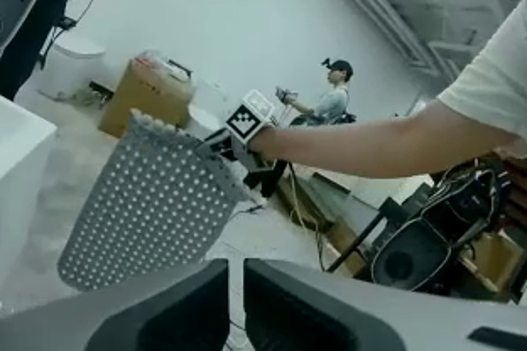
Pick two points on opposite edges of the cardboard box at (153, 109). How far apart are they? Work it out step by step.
Actual size ≈ 60.6 cm
Edges: (115, 90), (183, 124)
Size in the image = √((183 - 115)² + (124 - 90)²) = 76 px
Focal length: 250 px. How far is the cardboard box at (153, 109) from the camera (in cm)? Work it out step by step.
Depth = focal length · actual size / size in the image = 250 · 60.6 / 76 = 199.3 cm
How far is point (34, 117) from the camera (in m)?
0.66
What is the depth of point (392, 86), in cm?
324.0
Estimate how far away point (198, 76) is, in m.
2.67
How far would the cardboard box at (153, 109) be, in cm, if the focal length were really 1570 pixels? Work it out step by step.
Depth = focal length · actual size / size in the image = 1570 · 60.6 / 76 = 1251.9 cm
